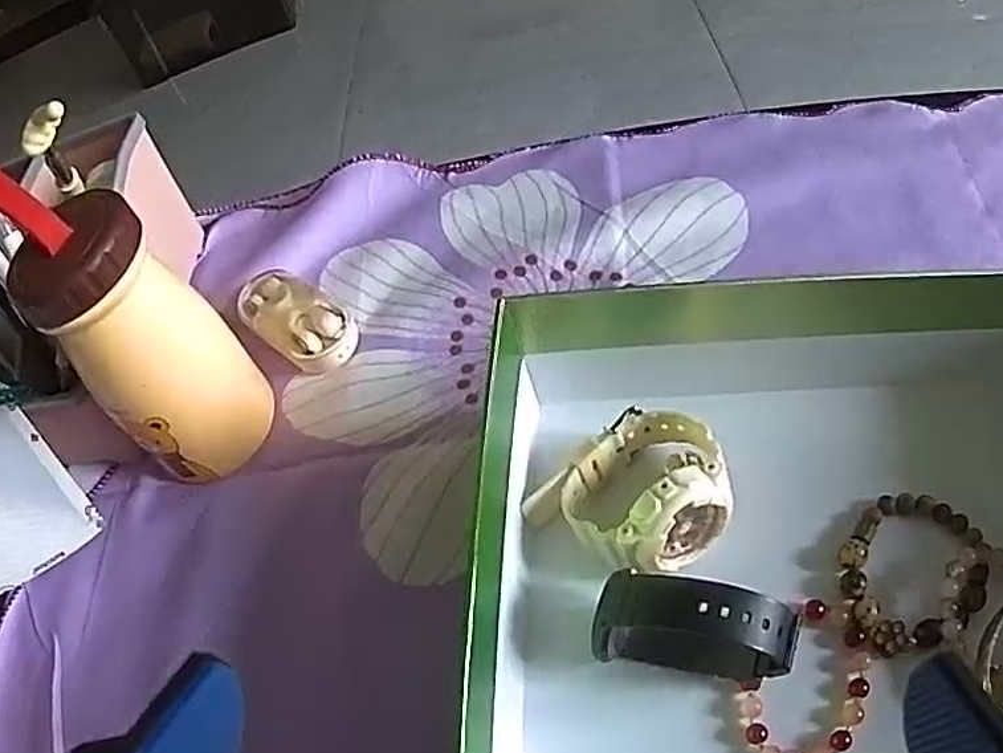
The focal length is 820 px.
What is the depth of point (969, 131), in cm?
41.8
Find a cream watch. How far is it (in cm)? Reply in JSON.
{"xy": [653, 467], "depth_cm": 31.1}
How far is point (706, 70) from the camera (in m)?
1.185
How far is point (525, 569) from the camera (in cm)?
31.7
